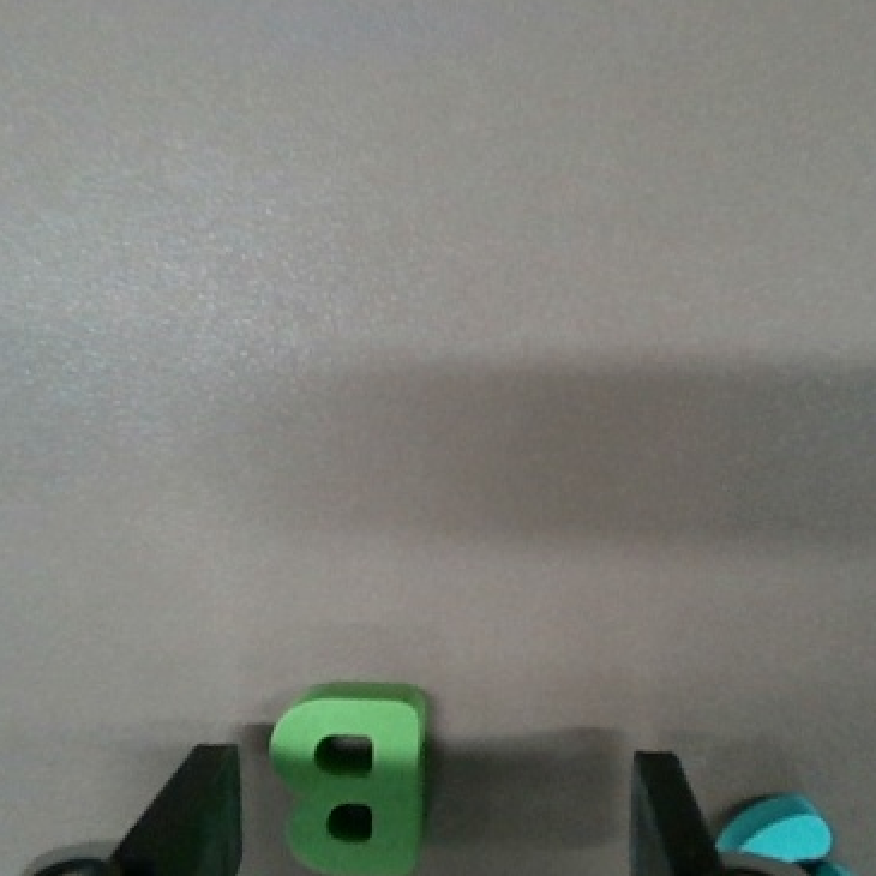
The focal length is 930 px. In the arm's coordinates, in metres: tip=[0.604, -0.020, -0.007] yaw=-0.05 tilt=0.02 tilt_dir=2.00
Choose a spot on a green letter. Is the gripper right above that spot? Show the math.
Green letter: pixel (349, 742)
Going straight down, the gripper lands at: (433, 815)
Offset right in the picture ≈ -0.015 m
Offset up in the picture ≈ 0.015 m
Picture right, in the arm's axes = (cos(yaw), sin(yaw)) = (cos(-0.05), sin(-0.05)) = (0.999, -0.050)
Picture up, in the arm's axes = (-sin(yaw), cos(yaw)) = (0.050, 0.999)
Move = offset right × picture right + offset up × picture up = -0.015 × (0.999, -0.050) + 0.015 × (0.050, 0.999) = (-0.014, 0.016) m
Target = tip + move = (0.604, -0.020) + (-0.014, 0.016) = (0.590, -0.004) m
Distance to move = √((-0.014)² + 0.016²) = 0.021 m
Lined up (within 0.02 m)? 0.021 ≥ 0.02, so no
